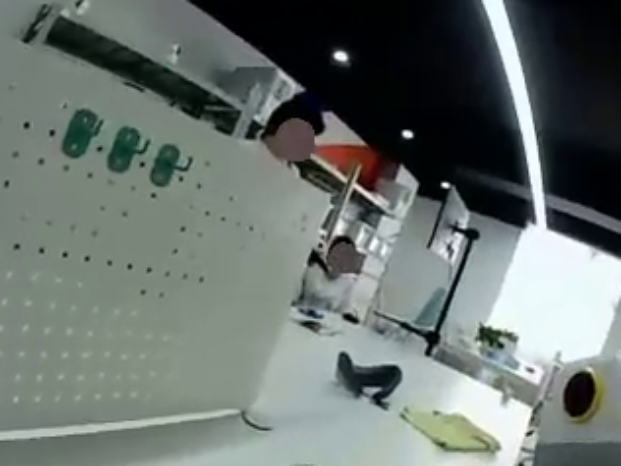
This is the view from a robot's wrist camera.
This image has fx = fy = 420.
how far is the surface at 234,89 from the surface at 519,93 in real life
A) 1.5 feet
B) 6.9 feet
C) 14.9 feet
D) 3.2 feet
B
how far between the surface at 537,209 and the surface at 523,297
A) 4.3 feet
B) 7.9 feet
A
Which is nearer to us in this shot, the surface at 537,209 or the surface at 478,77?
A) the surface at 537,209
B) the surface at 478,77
B
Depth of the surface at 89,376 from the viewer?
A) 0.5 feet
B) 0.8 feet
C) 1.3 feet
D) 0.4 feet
C
